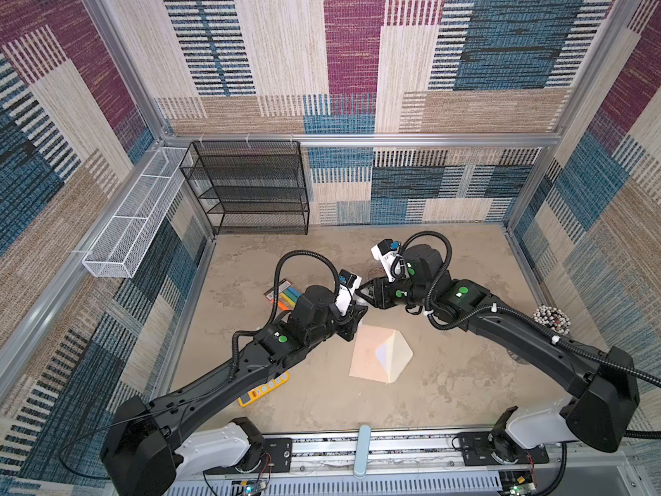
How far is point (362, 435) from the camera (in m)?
0.74
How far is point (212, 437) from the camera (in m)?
0.56
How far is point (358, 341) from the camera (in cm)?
93.6
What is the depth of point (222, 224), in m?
1.13
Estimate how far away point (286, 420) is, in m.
0.80
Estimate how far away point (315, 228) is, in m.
1.26
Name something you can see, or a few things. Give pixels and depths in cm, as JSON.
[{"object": "white letter paper", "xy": [384, 352], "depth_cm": 91.5}, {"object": "pink envelope", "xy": [380, 354], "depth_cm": 91.0}, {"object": "aluminium base rail", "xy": [434, 461], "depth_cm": 74.4}]
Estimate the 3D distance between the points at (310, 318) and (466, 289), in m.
0.29
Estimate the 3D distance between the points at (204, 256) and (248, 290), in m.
0.29
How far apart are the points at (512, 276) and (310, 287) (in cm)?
79.4
